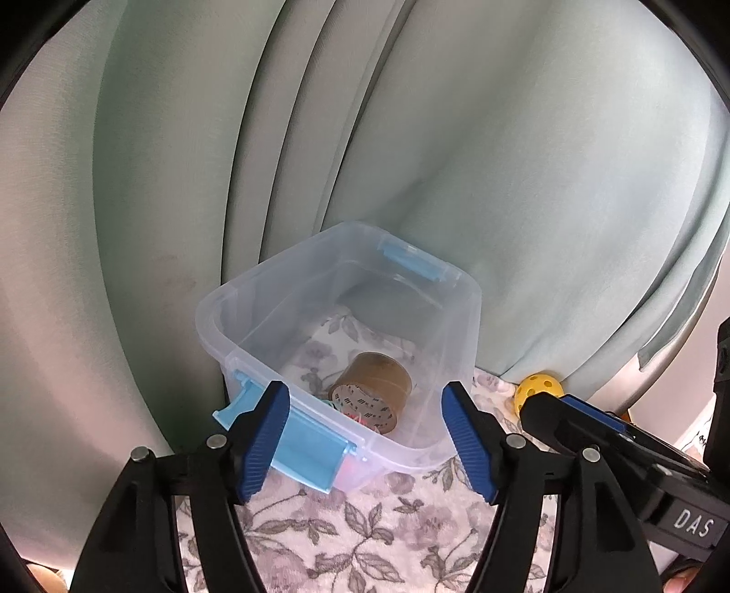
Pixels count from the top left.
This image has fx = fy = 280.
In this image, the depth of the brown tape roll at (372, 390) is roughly 28.6 cm.
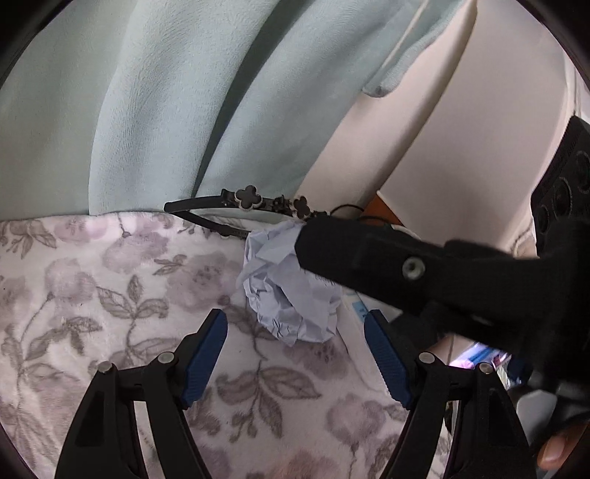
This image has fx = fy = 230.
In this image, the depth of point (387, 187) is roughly 25.8 cm.
